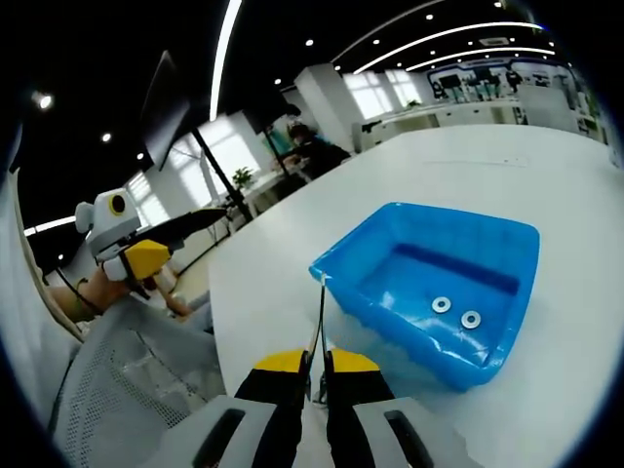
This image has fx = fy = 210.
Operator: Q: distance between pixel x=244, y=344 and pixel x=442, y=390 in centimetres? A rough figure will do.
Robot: ~21 cm
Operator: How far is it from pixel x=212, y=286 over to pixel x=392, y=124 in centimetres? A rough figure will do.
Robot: Approximately 311 cm.
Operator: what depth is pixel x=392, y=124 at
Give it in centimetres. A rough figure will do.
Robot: Estimated at 244 cm.
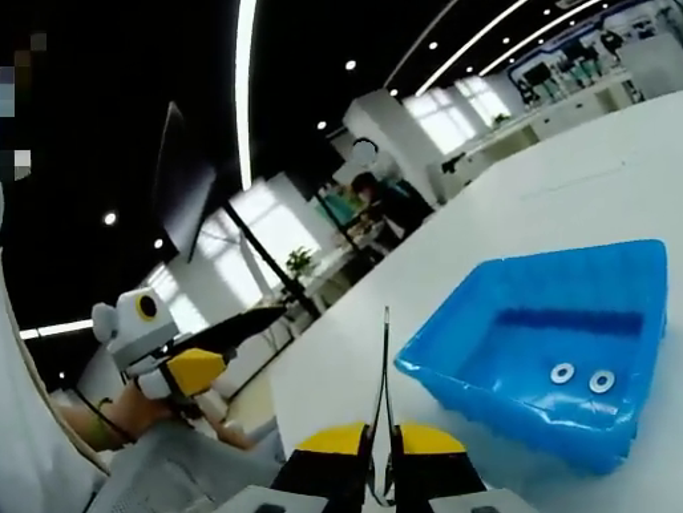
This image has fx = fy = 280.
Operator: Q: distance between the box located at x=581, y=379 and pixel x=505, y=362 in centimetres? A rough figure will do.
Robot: ~7 cm
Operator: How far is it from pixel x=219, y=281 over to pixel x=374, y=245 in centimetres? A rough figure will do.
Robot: Approximately 278 cm.
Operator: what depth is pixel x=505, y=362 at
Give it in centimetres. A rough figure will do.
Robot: Estimated at 17 cm.
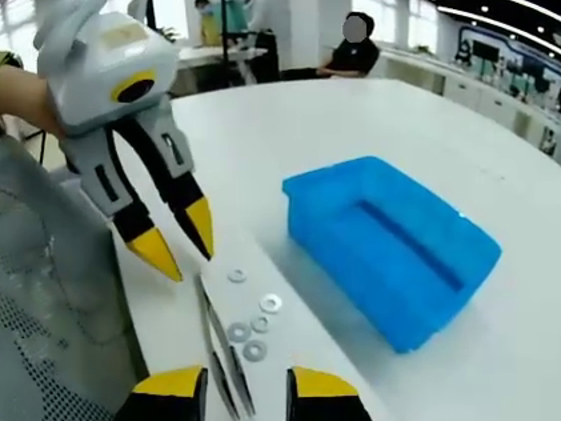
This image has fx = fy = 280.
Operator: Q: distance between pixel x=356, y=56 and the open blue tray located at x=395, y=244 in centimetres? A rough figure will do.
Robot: ~205 cm
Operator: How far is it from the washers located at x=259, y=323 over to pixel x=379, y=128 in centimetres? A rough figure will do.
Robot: Approximately 46 cm.
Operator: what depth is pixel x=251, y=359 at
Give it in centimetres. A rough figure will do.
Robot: Estimated at 16 cm.
